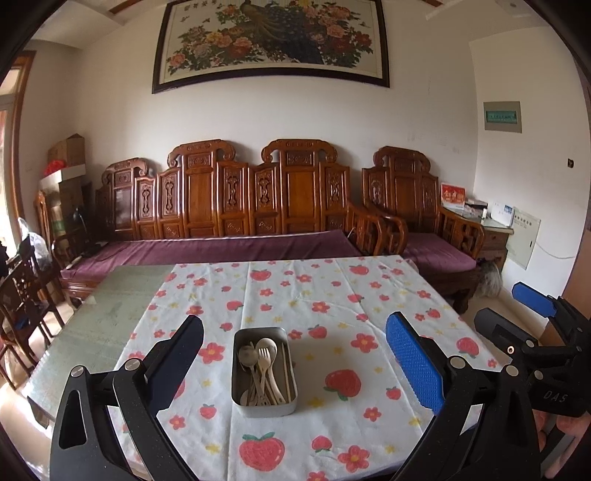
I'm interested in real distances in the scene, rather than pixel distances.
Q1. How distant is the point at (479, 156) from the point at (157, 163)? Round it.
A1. Around 284 centimeters, point to point.

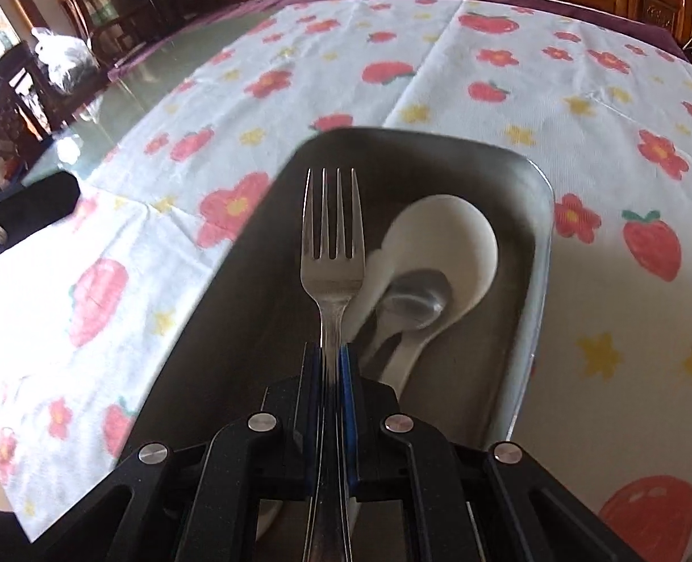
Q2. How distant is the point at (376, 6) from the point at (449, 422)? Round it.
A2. Around 55 centimeters, point to point.

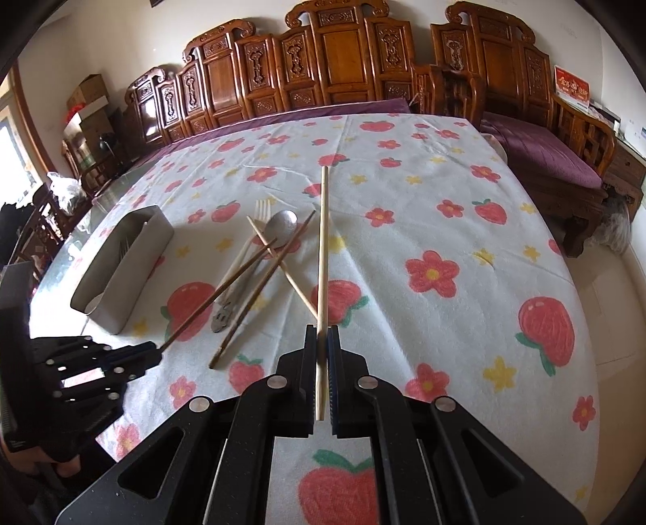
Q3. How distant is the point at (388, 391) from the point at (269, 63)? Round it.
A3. Around 147 centimeters, point to point.

